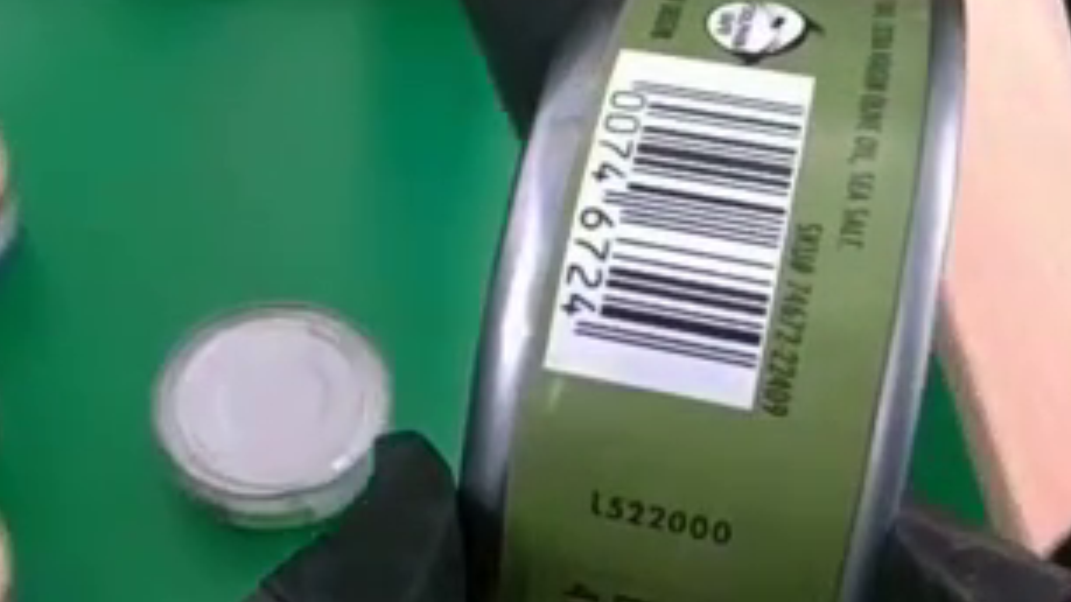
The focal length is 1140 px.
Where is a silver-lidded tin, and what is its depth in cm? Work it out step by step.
Location: (729, 218)
Edge pixels: (487, 308), (920, 394)
Size in the image = √((920 − 487)² + (394 − 308)²) = 441 px
Physical size ≈ 3.4 cm
Depth = focal length × physical size ÷ size in the image = 1140 × 3.4 ÷ 441 = 8.8 cm
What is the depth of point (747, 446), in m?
0.086
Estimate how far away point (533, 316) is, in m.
0.091
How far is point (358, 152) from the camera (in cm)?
54.7
